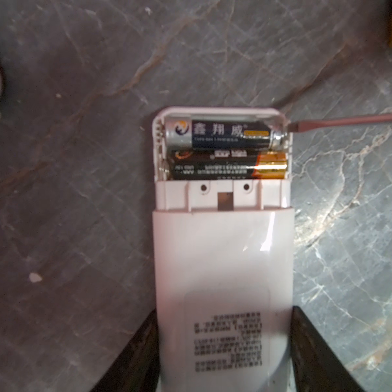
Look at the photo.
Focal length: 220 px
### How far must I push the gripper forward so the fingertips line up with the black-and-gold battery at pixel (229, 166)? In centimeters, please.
1.6 centimeters.

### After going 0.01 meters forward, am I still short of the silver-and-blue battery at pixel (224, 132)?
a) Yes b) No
a

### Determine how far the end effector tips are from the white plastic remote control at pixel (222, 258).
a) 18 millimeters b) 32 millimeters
b

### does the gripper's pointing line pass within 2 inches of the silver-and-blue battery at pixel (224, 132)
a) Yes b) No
b

